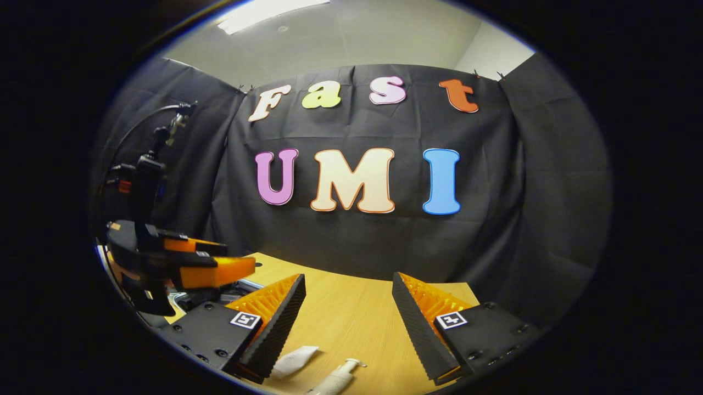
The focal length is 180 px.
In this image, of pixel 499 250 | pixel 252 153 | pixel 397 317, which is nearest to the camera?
pixel 397 317

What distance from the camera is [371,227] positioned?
760mm

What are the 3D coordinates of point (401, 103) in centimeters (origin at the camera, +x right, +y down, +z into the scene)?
(25.1, -56.9, 73.5)

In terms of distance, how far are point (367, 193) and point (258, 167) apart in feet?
2.14

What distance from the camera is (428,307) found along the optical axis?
8.5 cm

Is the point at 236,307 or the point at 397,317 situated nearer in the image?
the point at 236,307

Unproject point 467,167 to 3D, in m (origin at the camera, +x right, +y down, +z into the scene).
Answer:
(0.499, -0.175, 0.631)

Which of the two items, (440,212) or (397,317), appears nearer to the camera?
(397,317)

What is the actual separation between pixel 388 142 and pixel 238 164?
2.986 feet

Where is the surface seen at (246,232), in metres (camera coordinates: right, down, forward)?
(-0.650, 0.207, 0.941)

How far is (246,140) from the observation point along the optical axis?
36.89 inches

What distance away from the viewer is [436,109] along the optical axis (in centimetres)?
67.7

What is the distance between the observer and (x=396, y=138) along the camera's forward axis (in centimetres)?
74.2

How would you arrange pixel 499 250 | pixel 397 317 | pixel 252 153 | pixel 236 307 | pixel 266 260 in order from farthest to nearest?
pixel 252 153, pixel 266 260, pixel 499 250, pixel 397 317, pixel 236 307

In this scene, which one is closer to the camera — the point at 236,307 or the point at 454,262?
the point at 236,307

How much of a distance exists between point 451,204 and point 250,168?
1.10 meters

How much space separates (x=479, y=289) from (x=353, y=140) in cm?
105.1

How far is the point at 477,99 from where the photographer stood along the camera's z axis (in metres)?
0.59

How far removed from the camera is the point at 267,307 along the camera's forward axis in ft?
0.27

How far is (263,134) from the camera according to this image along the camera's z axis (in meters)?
0.91

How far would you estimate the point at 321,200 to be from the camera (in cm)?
81.0

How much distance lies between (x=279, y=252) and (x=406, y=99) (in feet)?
3.73

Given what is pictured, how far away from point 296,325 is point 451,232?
70.0cm
